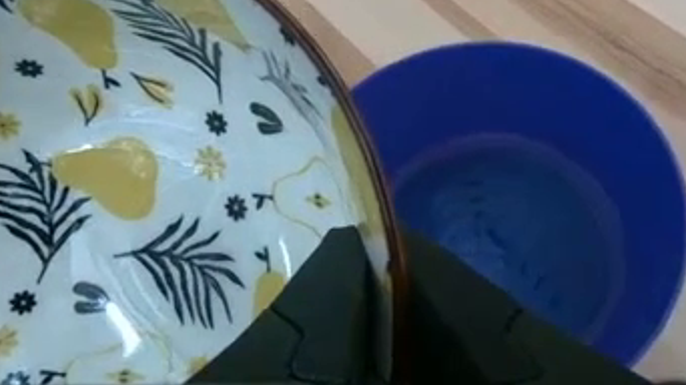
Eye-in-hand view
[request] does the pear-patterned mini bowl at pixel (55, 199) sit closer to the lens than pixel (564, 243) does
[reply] Yes.
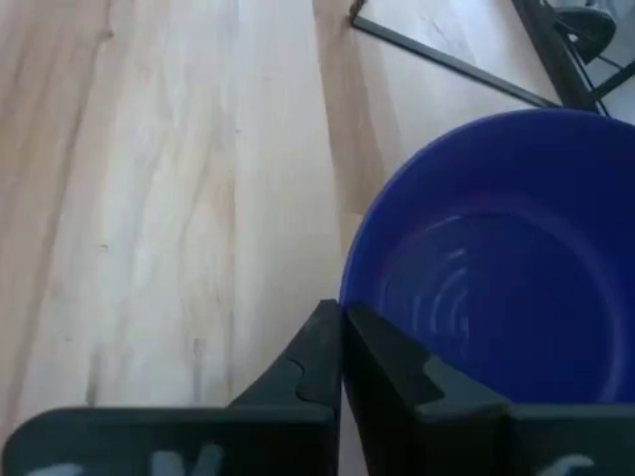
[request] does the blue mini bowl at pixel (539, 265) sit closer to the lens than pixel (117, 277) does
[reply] No.
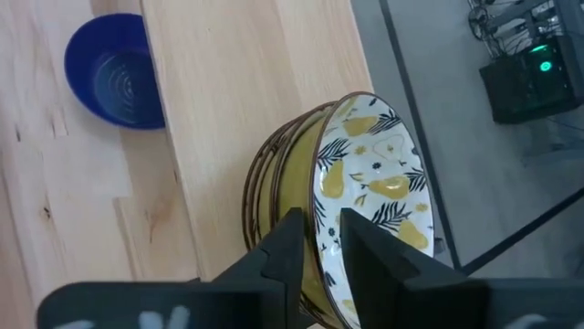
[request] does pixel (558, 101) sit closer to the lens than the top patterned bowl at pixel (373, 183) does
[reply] No.
